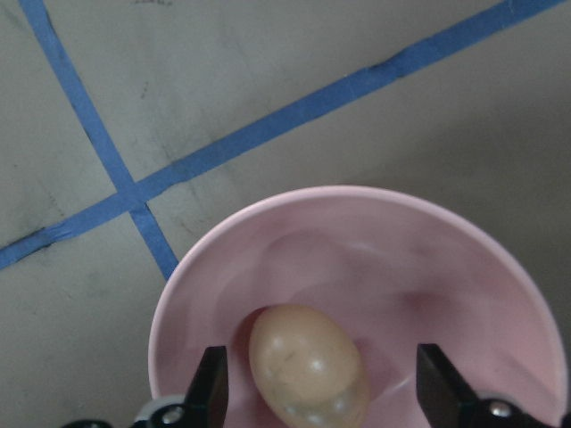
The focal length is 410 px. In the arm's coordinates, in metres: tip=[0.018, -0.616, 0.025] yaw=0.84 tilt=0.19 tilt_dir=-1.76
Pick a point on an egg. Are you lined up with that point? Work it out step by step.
Egg: at (306, 363)
Where the gripper would land: (319, 363)
Gap right in the image ~ -0.005 m
Gap up in the image ~ 0.002 m
Image right, in the arm's axes = (cos(yaw), sin(yaw)) = (cos(0.84), sin(0.84)) = (0.667, 0.745)
Image up, in the arm's axes = (-sin(yaw), cos(yaw)) = (-0.745, 0.667)
Move = gap right * image right + gap up * image up = -0.005 * (0.667, 0.745) + 0.002 * (-0.745, 0.667) = (-0.005, -0.002) m
Goal = tip + move = (0.018, -0.616) + (-0.005, -0.002) = (0.013, -0.618) m
Distance to move = sqrt((-0.005)**2 + (-0.002)**2) = 0.005 m
Lined up (within 0.02 m)? 0.005 < 0.02, so yes
